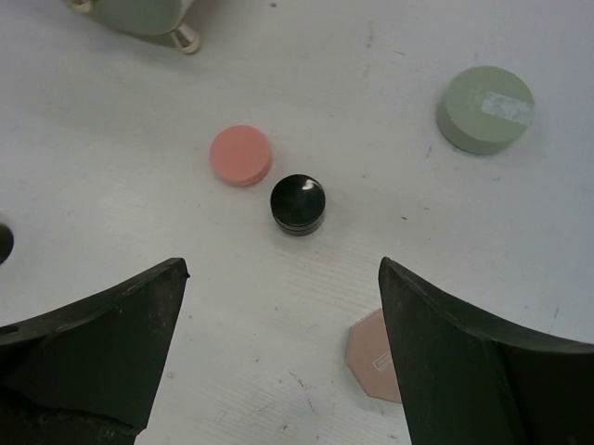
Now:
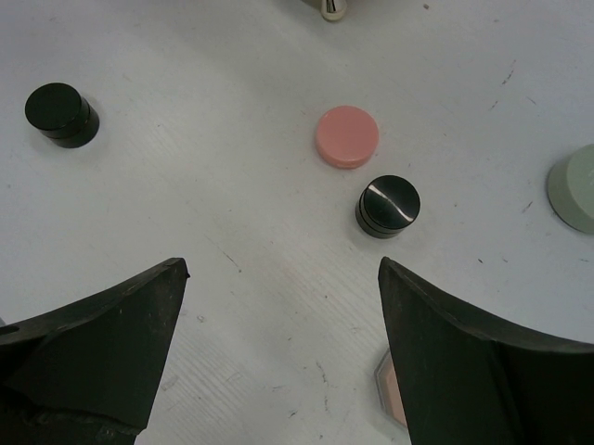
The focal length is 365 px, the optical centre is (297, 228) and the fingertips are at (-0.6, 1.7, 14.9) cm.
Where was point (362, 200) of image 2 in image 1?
[272, 209]
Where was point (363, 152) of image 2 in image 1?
[260, 163]
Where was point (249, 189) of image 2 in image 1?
[171, 238]
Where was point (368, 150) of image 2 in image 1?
[264, 160]
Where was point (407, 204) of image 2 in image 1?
[311, 196]
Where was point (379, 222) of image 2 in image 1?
[292, 224]
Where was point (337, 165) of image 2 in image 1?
[242, 184]
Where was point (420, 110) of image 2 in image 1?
[301, 103]
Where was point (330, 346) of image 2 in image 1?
[296, 351]
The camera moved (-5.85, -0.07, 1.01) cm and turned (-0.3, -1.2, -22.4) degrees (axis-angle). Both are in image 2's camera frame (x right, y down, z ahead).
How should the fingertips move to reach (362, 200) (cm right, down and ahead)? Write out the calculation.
In image 1: (272, 209)
Lens distortion: small
With the camera's turn undone = (272, 209) rotated by (0.3, 1.2, 22.4) degrees = (289, 201)
Parallax in x = 289 - 362 = -73 px
Pixels from centre = 289 - 297 = -8 px
Depth = (focal length * move right - pixels from centre * move ahead) / parallax = (365 * (-5.85) - (-8) * 1.01) / (-73) = (-2135.25 - (-8.08)) / (-73) = -2127.17 / (-73) = 29.1 cm
Right of the camera = (x - centre x) * depth / focal length = (362 - 297) * 29.1 / 365 = 5.2 cm
Down from the camera = (y - centre y) * depth / focal length = (200 - 228) * 29.1 / 365 = -2.2 cm
From the fingertips = (right, down, depth) - fingertips = (5.2, -2.2, 29.1) - (-0.6, 1.7, 14.9) = (5.8, -3.9, 14.2) cm
Is that point where the fingertips would close? no
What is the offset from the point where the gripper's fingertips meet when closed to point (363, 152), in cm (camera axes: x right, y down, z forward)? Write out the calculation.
In image 1: (260, 163)
Lens distortion: small
With the camera's turn undone = (260, 163) rotated by (0.3, 1.2, 22.4) degrees = (295, 153)
Parallax in x = 295 - 363 = -68 px
Pixels from centre = 295 - 297 = -2 px
Depth = (focal length * move right - pixels from centre * move ahead) / parallax = (365 * (-5.85) - (-2) * 1.01) / (-68) = (-2135.25 - (-2.02)) / (-68) = -2133.23 / (-68) = 31.4 cm
Right of the camera = (x - centre x) * depth / focal length = (363 - 297) * 31.4 / 365 = 5.7 cm
Down from the camera = (y - centre y) * depth / focal length = (152 - 228) * 31.4 / 365 = -6.5 cm
From the fingertips = (right, down, depth) - fingertips = (5.7, -6.5, 31.4) - (-0.6, 1.7, 14.9) = (6.3, -8.2, 16.5) cm
Is that point where the fingertips would close? no
